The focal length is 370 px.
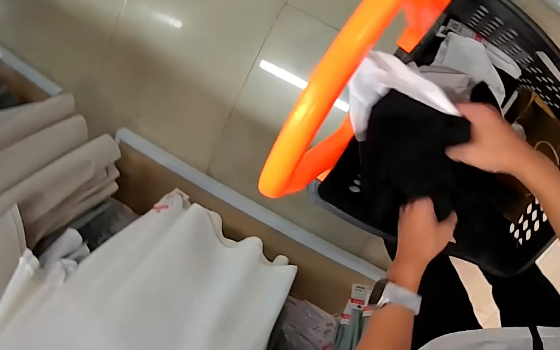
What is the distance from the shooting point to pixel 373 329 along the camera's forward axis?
402 millimetres

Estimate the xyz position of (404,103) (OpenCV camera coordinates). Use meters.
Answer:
(0.137, -0.083, 0.399)

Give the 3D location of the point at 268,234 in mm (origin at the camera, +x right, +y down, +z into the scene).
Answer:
(-41, 197, 1242)

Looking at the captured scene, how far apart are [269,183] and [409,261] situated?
0.813ft

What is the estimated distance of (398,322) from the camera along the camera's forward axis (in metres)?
0.401

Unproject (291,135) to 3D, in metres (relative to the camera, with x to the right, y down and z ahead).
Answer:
(0.008, -0.029, 0.273)

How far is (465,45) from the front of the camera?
52.8 cm

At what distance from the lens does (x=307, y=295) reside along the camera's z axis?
4.083ft

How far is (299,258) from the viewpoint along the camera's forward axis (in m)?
1.193

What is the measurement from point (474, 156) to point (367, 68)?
165 millimetres

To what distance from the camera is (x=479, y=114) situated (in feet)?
1.288

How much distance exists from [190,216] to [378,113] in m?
0.537

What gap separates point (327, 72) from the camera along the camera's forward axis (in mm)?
248

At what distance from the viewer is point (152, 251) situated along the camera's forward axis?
70.0 centimetres

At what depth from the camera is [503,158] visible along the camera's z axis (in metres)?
0.363

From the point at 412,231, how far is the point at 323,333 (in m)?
0.588
